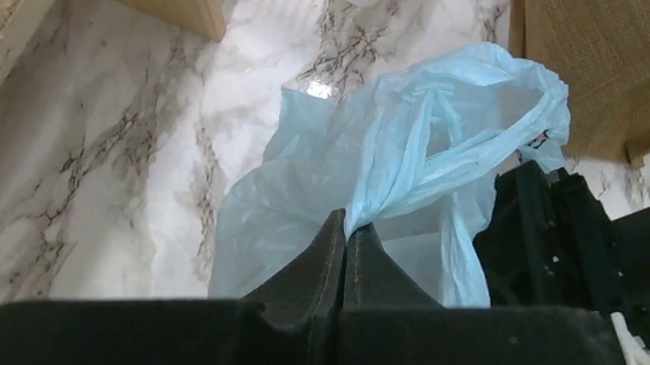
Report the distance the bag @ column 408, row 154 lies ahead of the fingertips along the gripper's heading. ~1.6 centimetres
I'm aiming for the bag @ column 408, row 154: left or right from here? right
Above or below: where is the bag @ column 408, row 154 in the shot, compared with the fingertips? above
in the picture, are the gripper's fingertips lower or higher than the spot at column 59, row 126 lower
